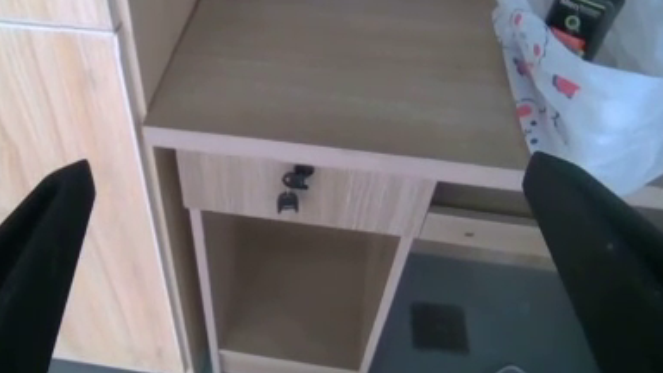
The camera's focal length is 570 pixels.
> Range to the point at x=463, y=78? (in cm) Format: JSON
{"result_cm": 62.6}
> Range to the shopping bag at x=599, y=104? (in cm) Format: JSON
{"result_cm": 46.8}
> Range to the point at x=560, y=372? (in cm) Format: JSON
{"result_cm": 106.7}
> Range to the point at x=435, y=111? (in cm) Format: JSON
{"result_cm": 58.6}
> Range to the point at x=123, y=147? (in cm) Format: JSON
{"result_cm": 54.5}
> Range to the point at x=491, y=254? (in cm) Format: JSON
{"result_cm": 119.1}
